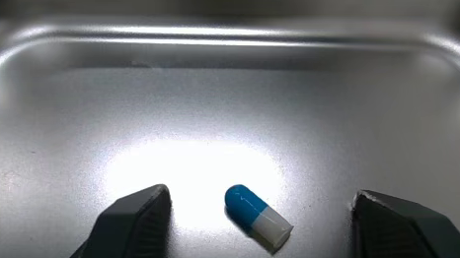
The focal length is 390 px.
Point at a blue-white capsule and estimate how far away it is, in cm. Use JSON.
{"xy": [258, 215], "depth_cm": 10.1}
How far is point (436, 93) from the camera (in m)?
0.125
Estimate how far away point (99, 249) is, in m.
0.070
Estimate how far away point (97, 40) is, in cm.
12.7
